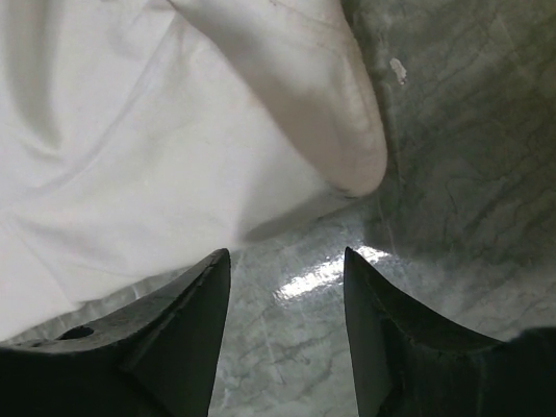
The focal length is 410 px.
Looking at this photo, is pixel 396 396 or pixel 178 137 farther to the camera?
pixel 178 137

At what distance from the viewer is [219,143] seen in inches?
6.06

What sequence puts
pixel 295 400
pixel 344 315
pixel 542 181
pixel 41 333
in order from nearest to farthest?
pixel 542 181 → pixel 344 315 → pixel 295 400 → pixel 41 333

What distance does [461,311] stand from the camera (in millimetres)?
151

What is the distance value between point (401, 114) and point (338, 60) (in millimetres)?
27

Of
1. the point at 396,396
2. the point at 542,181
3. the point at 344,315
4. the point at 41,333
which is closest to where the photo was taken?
the point at 396,396

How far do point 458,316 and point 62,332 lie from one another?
24.3 centimetres

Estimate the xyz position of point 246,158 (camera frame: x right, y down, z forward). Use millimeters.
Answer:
(-11, -18, 149)

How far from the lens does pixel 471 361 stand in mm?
41

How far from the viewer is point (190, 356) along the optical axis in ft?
0.328

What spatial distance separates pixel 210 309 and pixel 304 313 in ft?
0.235

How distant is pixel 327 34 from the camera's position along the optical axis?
12.9 cm

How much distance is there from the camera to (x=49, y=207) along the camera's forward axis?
0.218 m

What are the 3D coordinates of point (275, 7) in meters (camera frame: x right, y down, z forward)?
(-0.001, -0.068, 0.138)

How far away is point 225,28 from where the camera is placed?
15.0 centimetres

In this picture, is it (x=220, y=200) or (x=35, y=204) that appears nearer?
(x=220, y=200)

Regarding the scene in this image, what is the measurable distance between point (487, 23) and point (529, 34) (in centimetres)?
1.2

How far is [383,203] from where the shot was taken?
0.491ft

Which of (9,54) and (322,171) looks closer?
(322,171)

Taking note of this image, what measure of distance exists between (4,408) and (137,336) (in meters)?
0.032

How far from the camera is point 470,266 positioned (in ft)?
0.472

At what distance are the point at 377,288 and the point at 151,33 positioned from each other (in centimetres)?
12.7

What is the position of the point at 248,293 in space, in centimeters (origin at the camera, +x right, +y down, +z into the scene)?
(-1.4, 4.0, 19.2)
